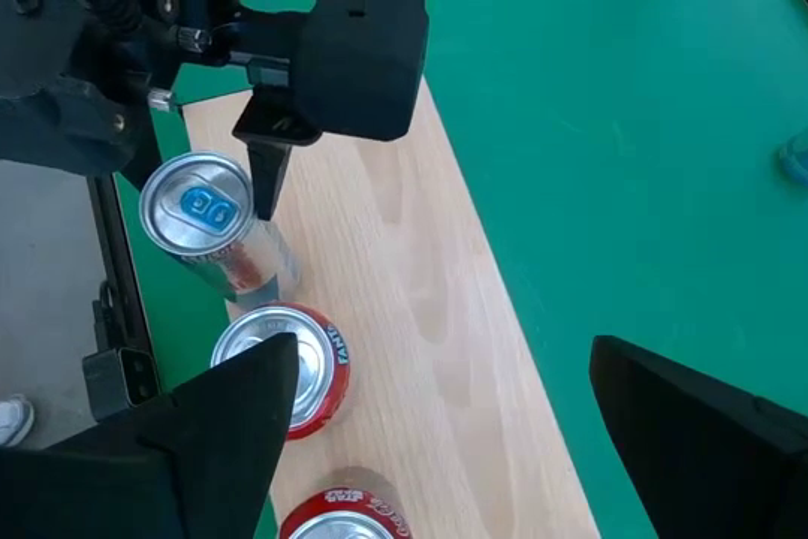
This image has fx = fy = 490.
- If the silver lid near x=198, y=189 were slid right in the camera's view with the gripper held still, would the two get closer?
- yes
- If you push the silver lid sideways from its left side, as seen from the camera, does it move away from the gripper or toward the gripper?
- toward the gripper
